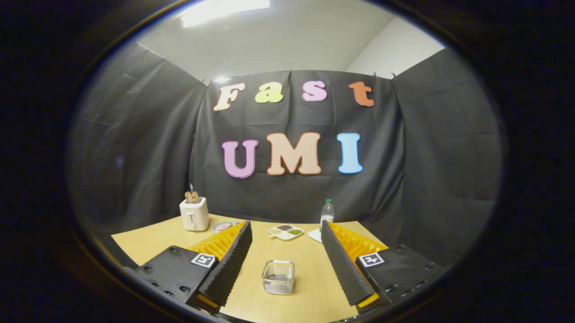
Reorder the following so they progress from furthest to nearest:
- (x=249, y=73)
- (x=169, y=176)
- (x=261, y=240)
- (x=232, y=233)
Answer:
(x=249, y=73) > (x=169, y=176) > (x=261, y=240) > (x=232, y=233)

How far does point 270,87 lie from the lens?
3.430 ft

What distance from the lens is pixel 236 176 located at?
3.285ft

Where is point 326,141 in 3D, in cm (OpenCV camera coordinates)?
(23.0, -19.4, 94.4)

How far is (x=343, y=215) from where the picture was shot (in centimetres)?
87.0

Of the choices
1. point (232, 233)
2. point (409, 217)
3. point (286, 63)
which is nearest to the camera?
point (232, 233)

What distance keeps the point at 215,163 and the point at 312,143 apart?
0.740m

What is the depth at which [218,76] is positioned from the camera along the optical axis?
4.473 ft

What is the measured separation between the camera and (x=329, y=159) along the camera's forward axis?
0.933 m

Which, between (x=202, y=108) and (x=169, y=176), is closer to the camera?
(x=169, y=176)

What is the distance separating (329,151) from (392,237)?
86.7cm

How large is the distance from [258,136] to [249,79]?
27.46 inches

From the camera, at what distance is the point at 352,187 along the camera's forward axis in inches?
34.67

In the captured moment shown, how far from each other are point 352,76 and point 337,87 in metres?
0.226

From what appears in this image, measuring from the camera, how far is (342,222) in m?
0.861

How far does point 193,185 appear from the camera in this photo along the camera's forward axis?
1.016 meters

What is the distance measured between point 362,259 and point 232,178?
3.450ft

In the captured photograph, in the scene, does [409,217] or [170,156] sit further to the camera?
[170,156]

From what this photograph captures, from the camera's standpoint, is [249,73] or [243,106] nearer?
[243,106]

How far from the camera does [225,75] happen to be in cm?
140.7

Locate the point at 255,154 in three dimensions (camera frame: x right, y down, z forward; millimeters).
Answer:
(-251, -99, 996)

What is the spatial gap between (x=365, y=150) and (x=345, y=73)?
0.803 meters

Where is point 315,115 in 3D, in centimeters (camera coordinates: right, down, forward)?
(16.9, -41.9, 96.9)
